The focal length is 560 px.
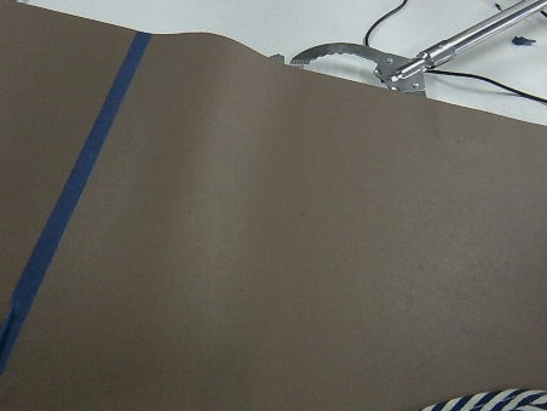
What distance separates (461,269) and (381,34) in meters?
0.359

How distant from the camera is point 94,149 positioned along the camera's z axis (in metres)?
0.313

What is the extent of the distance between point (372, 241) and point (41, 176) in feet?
0.587

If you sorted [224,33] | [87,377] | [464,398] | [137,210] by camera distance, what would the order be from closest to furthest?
[87,377] → [464,398] → [137,210] → [224,33]

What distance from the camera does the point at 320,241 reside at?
30.2cm

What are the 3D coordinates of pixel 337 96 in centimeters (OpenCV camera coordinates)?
(4.2, -7.2, 36.8)

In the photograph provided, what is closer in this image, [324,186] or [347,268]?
[347,268]

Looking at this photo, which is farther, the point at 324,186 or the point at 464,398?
the point at 324,186

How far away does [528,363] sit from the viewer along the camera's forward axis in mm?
280

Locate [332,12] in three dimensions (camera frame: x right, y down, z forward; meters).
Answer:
(0.063, -0.207, 0.600)

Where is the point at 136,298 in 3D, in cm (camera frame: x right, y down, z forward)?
(-6.4, 4.4, 26.8)

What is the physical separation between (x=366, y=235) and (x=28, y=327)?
17.3 centimetres

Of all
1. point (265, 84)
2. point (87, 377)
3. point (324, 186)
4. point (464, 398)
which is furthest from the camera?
point (265, 84)

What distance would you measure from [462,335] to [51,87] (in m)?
0.268

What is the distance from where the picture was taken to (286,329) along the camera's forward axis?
27.1 cm

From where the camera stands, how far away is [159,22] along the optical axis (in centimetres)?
54.6

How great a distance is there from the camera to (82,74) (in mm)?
343

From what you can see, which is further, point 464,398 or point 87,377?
point 464,398

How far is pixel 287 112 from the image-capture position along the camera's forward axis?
1.157ft

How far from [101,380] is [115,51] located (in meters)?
0.208

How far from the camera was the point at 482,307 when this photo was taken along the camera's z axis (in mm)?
295

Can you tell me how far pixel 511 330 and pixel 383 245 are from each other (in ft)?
0.257

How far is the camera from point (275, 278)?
0.286 metres
